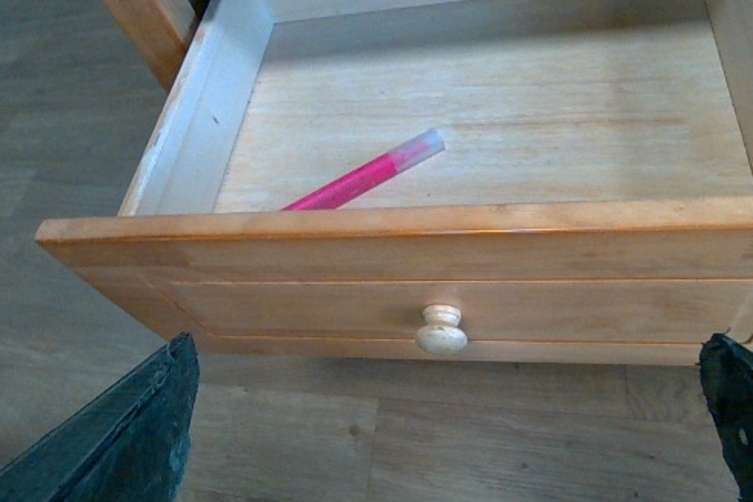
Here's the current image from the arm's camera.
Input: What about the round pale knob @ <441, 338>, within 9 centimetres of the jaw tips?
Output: Nope
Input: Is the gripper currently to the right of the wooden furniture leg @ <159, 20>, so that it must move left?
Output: Yep
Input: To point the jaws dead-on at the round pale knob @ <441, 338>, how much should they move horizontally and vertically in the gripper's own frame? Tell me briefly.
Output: Move the gripper 1.7 centimetres right and 12.3 centimetres down.
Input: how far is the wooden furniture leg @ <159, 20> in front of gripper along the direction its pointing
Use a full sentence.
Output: Moving straight along its axis, the tool tip reaches the level of the wooden furniture leg @ <159, 20> after 33.7 centimetres.
